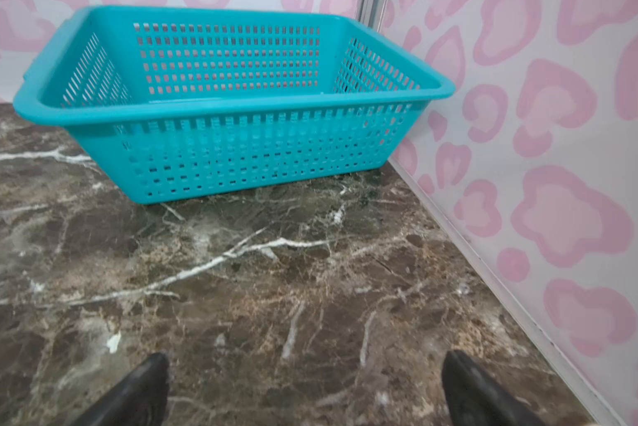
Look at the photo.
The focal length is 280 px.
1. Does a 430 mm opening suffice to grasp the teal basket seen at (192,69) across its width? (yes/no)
yes
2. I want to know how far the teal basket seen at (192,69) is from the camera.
about 385 mm
